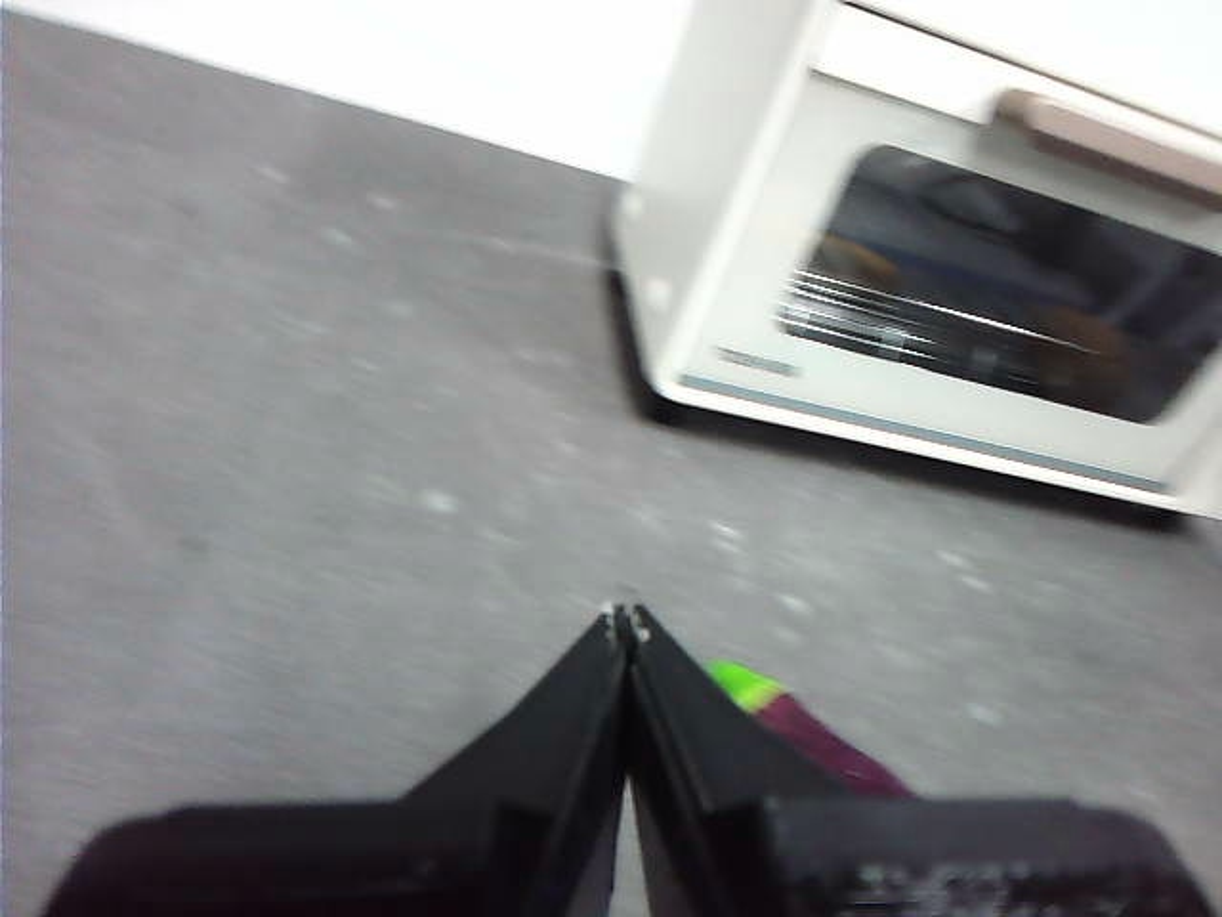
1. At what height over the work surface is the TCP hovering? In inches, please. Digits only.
4.8
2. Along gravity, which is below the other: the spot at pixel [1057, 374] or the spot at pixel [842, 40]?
spot at pixel [1057, 374]
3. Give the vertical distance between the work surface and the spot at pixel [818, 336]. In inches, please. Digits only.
2.9
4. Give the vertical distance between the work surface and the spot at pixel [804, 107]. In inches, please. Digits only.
6.3
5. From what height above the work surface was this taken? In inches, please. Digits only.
8.3
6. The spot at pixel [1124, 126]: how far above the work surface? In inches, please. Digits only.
7.6
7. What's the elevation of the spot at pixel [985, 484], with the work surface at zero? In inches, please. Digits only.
0.0
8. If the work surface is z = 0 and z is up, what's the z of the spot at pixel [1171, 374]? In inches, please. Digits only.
3.9
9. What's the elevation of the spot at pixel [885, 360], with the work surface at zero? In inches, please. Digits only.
2.7
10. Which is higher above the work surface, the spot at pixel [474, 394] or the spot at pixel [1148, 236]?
spot at pixel [1148, 236]
